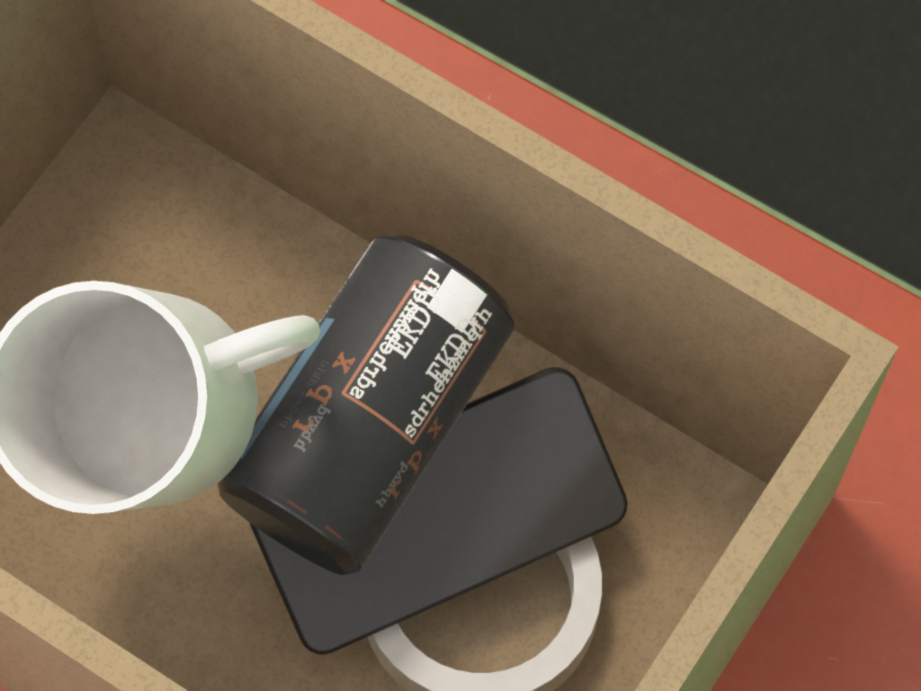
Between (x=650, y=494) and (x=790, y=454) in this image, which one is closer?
(x=790, y=454)

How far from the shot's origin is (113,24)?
1150 millimetres

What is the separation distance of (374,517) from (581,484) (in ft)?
0.341

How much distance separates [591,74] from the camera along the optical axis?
1.922 meters

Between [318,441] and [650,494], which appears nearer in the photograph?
[318,441]

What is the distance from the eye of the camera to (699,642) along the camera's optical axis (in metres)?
0.950

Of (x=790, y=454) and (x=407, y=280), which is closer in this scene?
(x=790, y=454)

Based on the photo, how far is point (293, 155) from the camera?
1.153 meters

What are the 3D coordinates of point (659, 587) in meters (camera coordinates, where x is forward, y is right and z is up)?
(1.131, 0.083, -0.101)

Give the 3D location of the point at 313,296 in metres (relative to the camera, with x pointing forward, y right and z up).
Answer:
(1.178, -0.064, 0.021)

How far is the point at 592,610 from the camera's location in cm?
110.2

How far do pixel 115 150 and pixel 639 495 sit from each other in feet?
0.914

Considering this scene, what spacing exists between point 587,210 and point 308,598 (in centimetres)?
19.8

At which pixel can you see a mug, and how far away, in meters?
(129, 395), 1.039 meters

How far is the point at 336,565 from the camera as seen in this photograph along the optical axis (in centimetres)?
104.1

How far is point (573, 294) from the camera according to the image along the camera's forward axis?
1.099 meters

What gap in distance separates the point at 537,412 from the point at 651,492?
0.260 ft

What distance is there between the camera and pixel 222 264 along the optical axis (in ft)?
3.882
